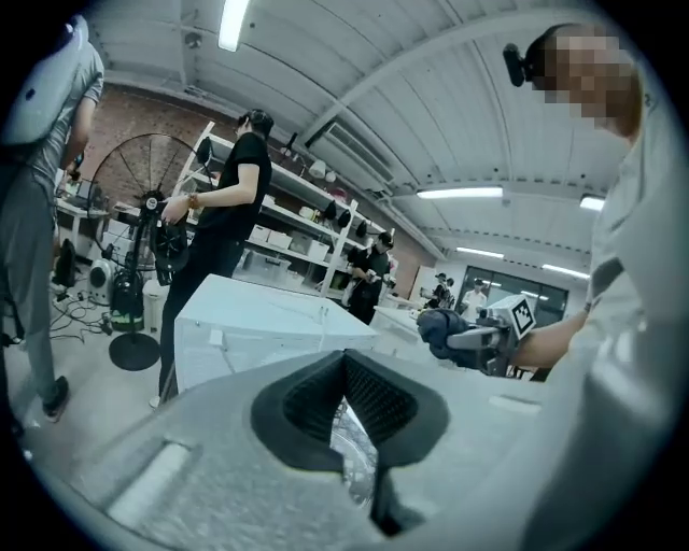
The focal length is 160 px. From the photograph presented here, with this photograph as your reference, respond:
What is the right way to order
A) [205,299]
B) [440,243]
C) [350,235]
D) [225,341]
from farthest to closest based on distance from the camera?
[440,243]
[350,235]
[205,299]
[225,341]

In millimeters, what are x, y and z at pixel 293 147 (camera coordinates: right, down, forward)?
(-771, -1918, 2086)

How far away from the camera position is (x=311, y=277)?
268.3cm

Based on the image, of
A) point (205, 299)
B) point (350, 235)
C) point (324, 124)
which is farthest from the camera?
point (350, 235)

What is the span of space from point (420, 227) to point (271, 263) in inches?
161.95

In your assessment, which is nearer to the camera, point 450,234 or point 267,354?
point 267,354

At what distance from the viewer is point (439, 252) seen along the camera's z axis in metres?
4.568

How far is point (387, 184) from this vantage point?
268.7 cm

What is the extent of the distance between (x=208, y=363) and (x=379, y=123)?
2.565 m

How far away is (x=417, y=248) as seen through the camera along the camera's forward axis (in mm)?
4487

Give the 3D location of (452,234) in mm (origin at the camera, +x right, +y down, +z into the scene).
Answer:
(2850, -1007, 3739)

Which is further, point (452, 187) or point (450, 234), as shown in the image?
point (450, 234)

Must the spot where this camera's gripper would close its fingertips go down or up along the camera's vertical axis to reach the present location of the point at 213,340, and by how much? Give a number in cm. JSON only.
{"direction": "down", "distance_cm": 5.3}

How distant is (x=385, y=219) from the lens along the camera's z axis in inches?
141.41

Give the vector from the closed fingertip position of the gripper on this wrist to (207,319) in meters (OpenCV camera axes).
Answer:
(-0.212, 0.017, 0.088)

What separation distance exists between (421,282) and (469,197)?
278.0 centimetres

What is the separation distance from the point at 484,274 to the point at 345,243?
15.715 ft

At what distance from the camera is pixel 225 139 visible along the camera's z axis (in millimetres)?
1552

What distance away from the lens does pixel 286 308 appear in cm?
37.2

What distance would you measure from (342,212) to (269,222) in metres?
1.040

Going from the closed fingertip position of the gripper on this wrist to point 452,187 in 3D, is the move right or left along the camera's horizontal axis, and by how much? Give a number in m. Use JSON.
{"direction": "right", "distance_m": 1.467}

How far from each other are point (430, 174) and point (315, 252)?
7.230ft

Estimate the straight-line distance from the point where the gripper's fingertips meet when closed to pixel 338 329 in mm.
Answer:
259

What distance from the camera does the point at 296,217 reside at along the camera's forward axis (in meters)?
1.847

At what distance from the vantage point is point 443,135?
141.4cm

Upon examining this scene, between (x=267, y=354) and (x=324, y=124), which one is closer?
(x=267, y=354)

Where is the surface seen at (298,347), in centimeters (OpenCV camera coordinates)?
(-8.5, 14.2, 28.8)
